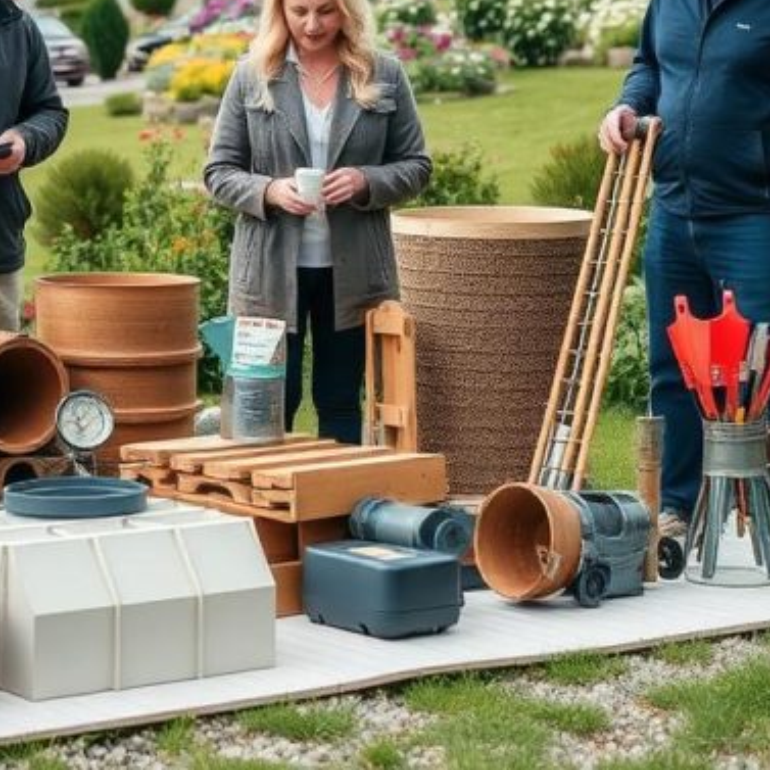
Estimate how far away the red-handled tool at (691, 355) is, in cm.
573.8
